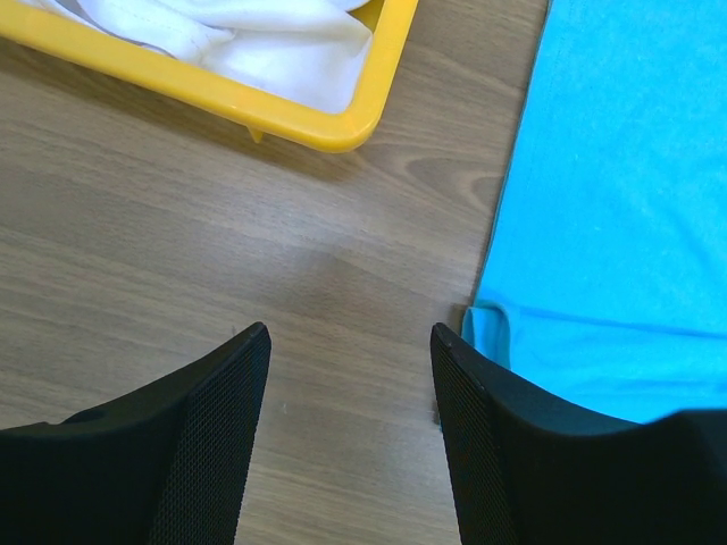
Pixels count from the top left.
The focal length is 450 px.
Seen from the camera, the spot at (207, 191) lies at a depth of 22 cm.
As for the spot at (173, 457) and the spot at (51, 270), the farther away is the spot at (51, 270).
Along the camera's viewing axis, the spot at (512, 156) is 23 cm out.
